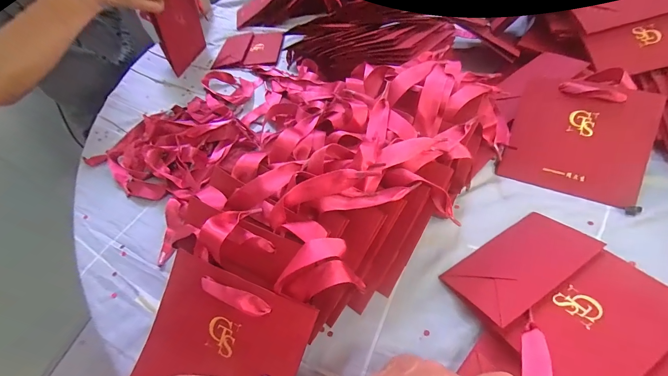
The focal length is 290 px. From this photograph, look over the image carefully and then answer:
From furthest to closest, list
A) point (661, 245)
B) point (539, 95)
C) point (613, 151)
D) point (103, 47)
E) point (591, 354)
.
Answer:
point (103, 47) → point (539, 95) → point (613, 151) → point (661, 245) → point (591, 354)

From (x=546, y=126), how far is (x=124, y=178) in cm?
56.2

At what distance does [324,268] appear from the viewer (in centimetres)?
23.0

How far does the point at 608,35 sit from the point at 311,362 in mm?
569

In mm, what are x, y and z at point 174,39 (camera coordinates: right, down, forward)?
(-316, -295, 578)

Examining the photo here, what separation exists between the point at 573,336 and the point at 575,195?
175 millimetres

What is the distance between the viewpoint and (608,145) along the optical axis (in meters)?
0.338

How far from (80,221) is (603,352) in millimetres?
575

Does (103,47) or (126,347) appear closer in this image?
(126,347)

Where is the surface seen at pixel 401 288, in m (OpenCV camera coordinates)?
(0.067, 0.100, 0.288)

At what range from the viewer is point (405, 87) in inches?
12.26

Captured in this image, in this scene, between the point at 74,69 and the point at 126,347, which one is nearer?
the point at 126,347

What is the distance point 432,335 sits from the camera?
0.262 m

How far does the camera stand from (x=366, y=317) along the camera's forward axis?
0.906 feet

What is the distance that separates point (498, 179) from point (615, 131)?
5.40 inches

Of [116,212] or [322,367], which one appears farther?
[116,212]

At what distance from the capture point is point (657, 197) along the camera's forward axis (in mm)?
324

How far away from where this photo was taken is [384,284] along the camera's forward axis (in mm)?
284

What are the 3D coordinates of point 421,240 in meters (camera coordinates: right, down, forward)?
(0.095, 0.056, 0.316)

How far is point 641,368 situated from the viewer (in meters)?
0.207

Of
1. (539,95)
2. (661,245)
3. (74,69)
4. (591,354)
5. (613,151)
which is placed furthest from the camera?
(74,69)

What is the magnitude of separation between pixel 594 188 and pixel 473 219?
0.468 feet

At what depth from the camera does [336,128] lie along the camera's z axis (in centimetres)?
29.8
